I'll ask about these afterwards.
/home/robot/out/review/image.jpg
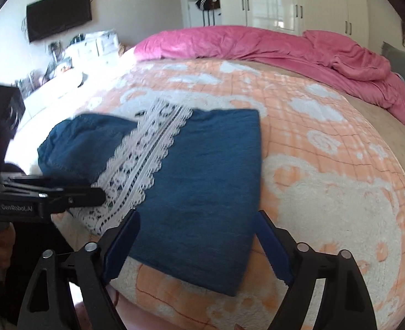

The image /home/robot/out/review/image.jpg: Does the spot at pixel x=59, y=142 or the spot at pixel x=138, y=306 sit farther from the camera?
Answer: the spot at pixel x=59, y=142
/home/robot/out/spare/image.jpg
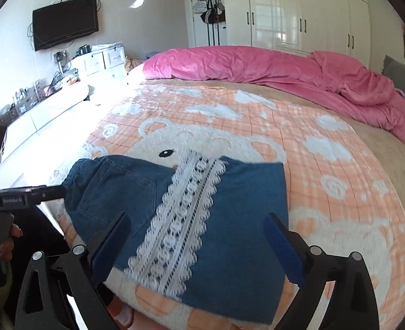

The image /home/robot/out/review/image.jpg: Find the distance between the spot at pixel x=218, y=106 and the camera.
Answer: around 0.320 m
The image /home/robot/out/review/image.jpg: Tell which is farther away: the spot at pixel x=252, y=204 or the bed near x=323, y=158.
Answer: the bed near x=323, y=158
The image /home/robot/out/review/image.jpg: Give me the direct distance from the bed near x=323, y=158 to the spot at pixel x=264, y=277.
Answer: around 0.186 m
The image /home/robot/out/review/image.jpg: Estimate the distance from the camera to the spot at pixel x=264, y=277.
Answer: around 0.107 m
